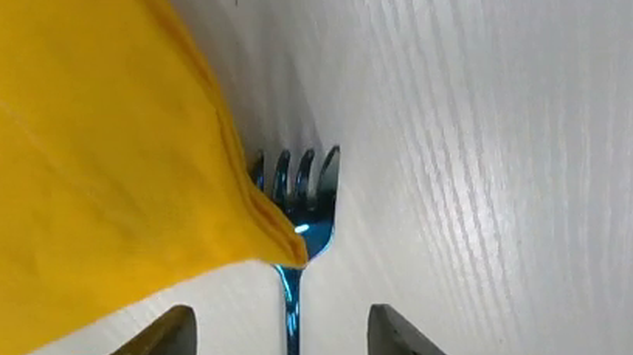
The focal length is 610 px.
> The fork near 306,210, left or right of the fingertips, and how much in m?
right 0.007
> From the tips of the fingers, how far forward along the approach axis is the fork near 306,210 in m? Just the number.
0.024
